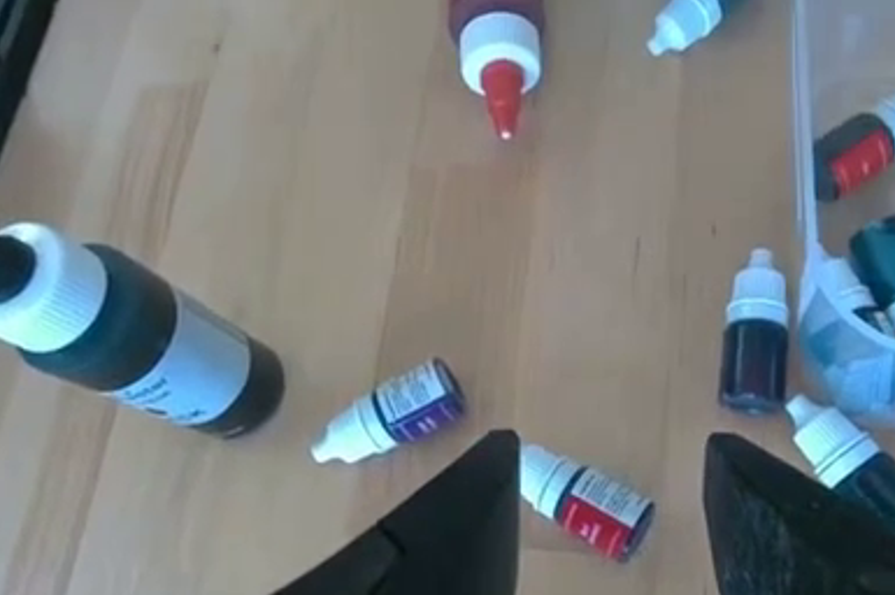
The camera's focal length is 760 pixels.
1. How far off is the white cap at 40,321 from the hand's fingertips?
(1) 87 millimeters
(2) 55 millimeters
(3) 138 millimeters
3
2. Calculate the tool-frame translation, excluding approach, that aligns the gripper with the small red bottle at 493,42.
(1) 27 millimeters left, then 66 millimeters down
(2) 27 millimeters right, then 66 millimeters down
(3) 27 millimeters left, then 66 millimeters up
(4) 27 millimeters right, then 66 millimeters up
3
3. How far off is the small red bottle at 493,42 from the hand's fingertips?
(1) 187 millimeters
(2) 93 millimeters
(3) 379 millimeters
1
